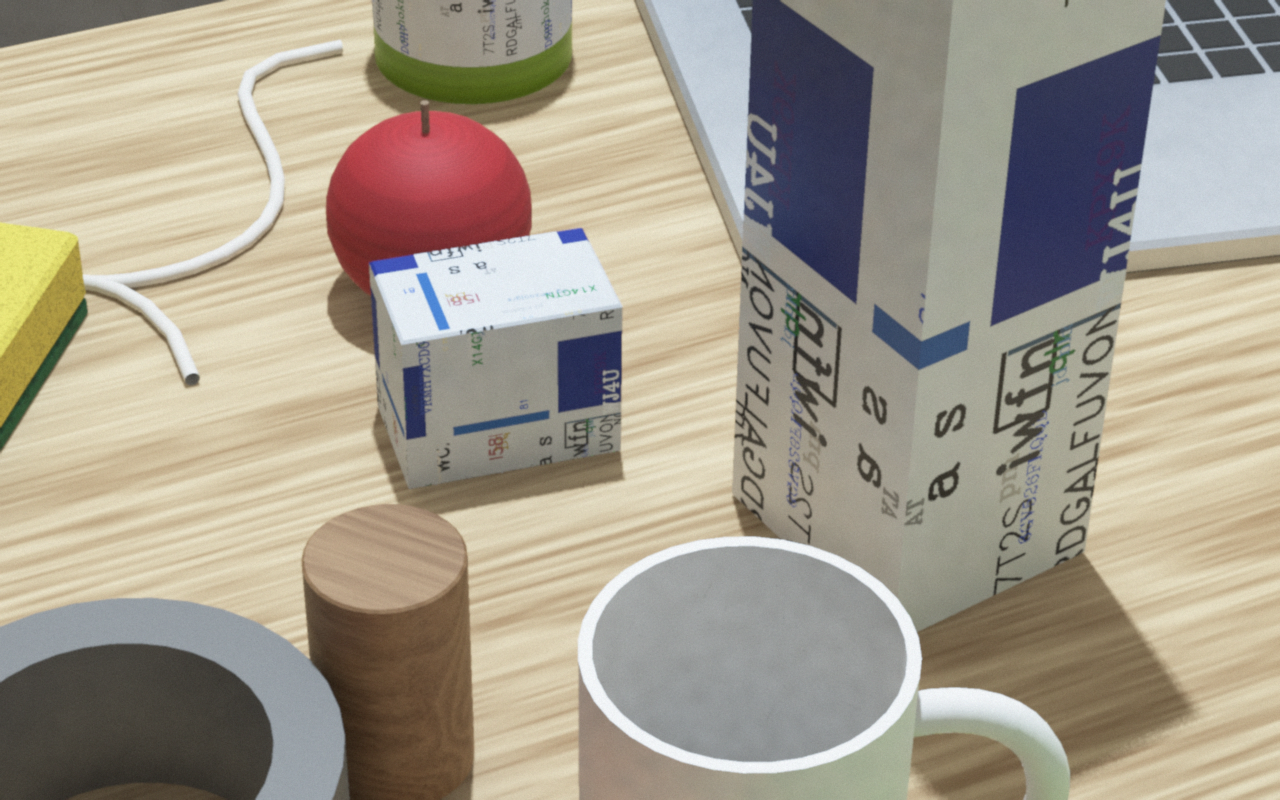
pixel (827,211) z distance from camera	69.7 centimetres.
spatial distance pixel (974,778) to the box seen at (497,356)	17.8 centimetres.
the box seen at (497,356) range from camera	77.2 centimetres.
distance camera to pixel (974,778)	70.6 centimetres.
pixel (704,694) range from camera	66.8 centimetres.
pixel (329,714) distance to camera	65.3 centimetres.
